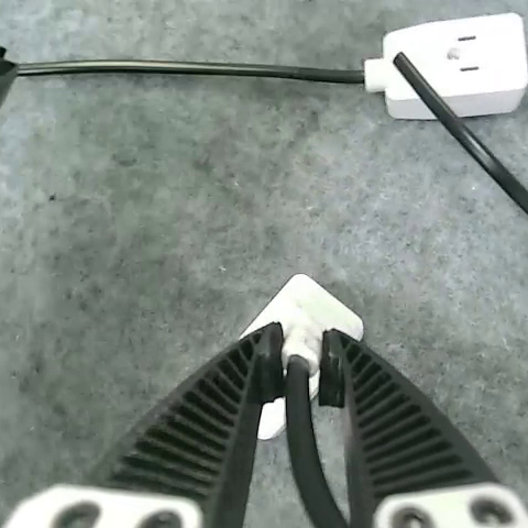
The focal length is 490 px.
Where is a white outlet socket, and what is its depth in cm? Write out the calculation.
Position in the image: (459, 64)
Opposite edges: (366, 78), (527, 60)
Size in pixels = sqrt((527 - 366)^2 + (78 - 60)^2) = 162 px
Actual size: about 5.6 cm
Depth = focal length * actual size / size in pixels = 490 * 5.6 / 162 = 16.9 cm
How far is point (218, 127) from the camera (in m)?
0.19
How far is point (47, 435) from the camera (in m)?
0.17
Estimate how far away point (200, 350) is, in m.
0.18
